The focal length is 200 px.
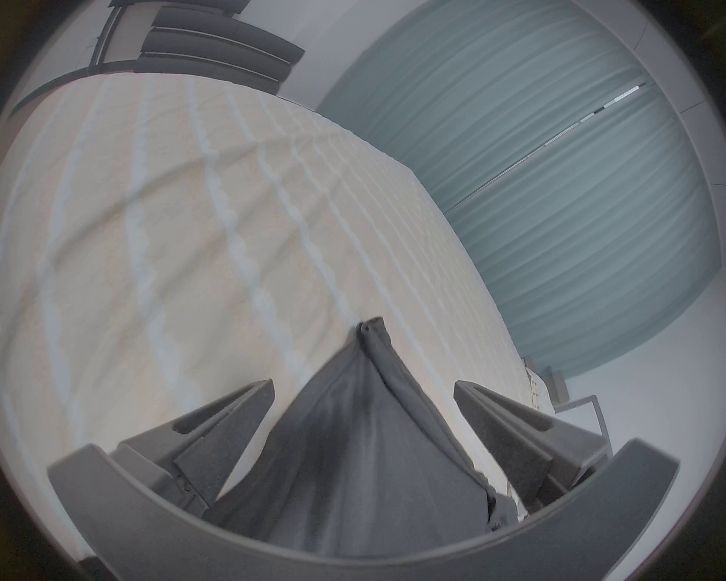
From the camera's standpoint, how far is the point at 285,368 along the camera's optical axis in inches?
5.14

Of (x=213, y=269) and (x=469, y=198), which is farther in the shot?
(x=469, y=198)

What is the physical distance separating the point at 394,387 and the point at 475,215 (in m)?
1.385

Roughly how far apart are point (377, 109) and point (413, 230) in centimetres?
152.4

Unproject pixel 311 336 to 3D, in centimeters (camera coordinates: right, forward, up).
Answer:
(-4.2, 15.8, -3.8)

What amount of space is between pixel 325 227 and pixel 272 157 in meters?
0.127

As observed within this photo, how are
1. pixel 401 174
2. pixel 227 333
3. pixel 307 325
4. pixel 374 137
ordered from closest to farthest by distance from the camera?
pixel 227 333 < pixel 307 325 < pixel 401 174 < pixel 374 137

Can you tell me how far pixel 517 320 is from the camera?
4.006 feet

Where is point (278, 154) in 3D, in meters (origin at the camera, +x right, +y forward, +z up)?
(-0.118, 0.230, 0.191)

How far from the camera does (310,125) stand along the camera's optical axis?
36.4 cm

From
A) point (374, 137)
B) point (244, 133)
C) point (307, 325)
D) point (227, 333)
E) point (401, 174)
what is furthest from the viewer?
point (374, 137)

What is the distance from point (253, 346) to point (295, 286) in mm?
63

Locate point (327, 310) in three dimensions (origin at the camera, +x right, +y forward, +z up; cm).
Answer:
(-3.2, 18.1, -1.9)

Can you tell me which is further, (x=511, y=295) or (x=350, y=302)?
(x=511, y=295)

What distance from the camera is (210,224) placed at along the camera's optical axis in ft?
0.428

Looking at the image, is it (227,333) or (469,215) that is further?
(469,215)

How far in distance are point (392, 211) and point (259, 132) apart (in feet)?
0.998

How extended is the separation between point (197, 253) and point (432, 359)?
0.977 feet

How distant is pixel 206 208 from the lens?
132 mm

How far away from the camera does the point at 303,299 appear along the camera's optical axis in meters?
0.168

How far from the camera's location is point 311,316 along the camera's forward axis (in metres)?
0.166

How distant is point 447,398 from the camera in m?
0.251

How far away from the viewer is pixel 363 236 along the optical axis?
0.286m
